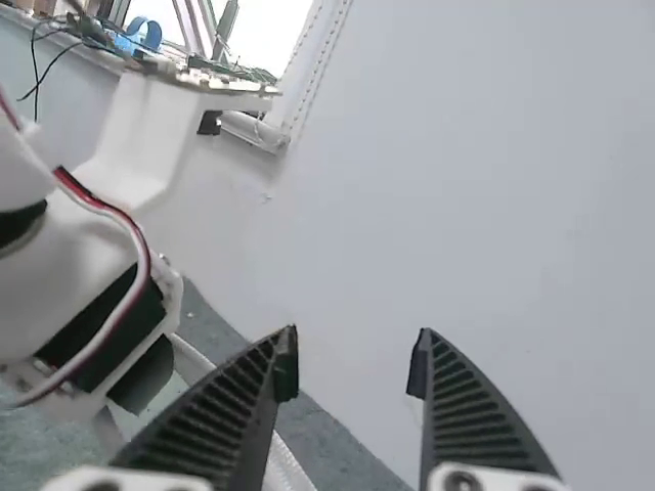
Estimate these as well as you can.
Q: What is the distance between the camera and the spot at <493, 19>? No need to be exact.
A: about 476 mm
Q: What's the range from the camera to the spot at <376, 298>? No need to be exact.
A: about 519 mm
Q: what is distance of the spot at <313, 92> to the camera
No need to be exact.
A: about 606 mm
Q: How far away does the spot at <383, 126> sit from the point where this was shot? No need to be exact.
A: about 539 mm
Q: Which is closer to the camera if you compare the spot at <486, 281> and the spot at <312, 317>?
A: the spot at <486, 281>
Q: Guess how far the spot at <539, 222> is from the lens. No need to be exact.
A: about 430 mm
